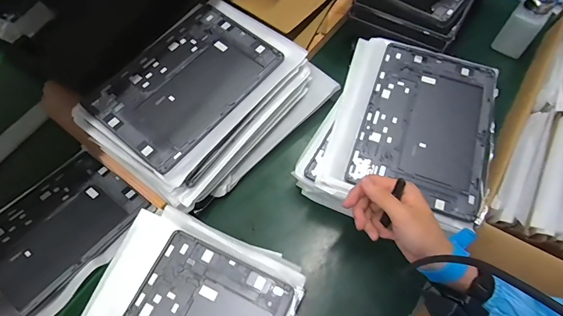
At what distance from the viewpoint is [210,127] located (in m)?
0.469

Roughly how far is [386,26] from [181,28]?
13.04 inches

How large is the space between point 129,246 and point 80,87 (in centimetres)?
35.5

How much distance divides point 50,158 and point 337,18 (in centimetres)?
63.3

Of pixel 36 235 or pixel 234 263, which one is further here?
pixel 36 235

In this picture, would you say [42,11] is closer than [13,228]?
No

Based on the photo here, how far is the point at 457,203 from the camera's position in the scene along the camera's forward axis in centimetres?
43.0

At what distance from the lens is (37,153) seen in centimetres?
66.4

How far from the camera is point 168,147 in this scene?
1.494 ft

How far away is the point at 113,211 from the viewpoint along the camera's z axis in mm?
530

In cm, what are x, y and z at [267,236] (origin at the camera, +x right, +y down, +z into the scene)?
(-2.1, 11.5, 50.0)

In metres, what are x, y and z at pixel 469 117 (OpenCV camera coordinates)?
(0.270, -0.059, 0.486)

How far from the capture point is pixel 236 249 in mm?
420

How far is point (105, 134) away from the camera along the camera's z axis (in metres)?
0.459

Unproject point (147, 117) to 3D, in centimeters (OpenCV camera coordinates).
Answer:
(-18.7, -5.7, 47.3)

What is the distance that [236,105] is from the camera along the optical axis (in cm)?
48.5

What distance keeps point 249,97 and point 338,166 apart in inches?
6.43

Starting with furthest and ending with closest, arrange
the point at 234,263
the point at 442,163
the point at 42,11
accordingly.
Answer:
the point at 42,11 > the point at 442,163 > the point at 234,263

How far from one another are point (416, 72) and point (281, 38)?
21.7cm

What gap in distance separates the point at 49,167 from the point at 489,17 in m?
0.957

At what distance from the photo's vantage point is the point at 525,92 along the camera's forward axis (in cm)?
51.9

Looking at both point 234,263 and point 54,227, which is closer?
point 234,263

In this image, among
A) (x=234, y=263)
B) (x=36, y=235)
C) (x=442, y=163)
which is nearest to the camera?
(x=234, y=263)
